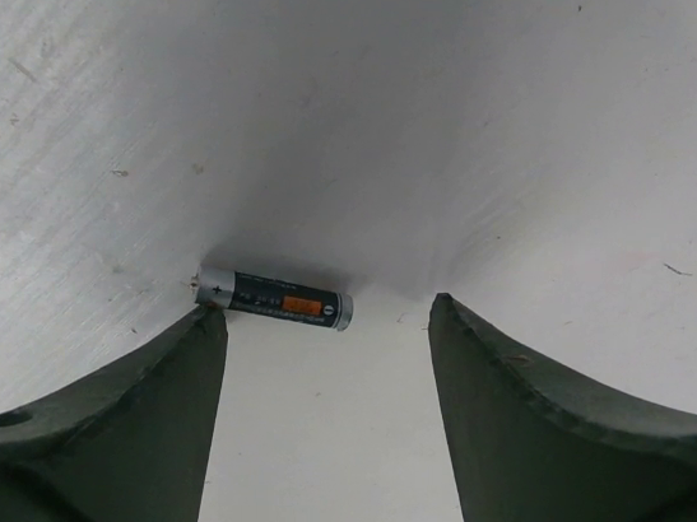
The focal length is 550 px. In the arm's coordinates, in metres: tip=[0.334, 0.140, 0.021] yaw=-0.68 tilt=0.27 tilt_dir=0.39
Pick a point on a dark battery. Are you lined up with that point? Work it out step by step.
Dark battery: pixel (229, 290)
Spot straight below the gripper: (323, 299)
Gap right in the picture ≈ -0.026 m
Gap up in the picture ≈ 0.006 m
Picture right, in the arm's axes = (cos(yaw), sin(yaw)) = (cos(-0.68), sin(-0.68)) = (0.778, -0.629)
Picture up, in the arm's axes = (-sin(yaw), cos(yaw)) = (0.629, 0.778)
Move = gap right × picture right + gap up × picture up = -0.026 × (0.778, -0.629) + 0.006 × (0.629, 0.778) = (-0.016, 0.021) m
New position = tip + move = (0.334, 0.140) + (-0.016, 0.021) = (0.318, 0.161) m
Length of the move = √((-0.016)² + 0.021²) = 0.026 m
Lined up (within 0.02 m)? 0.026 ≥ 0.02, so no
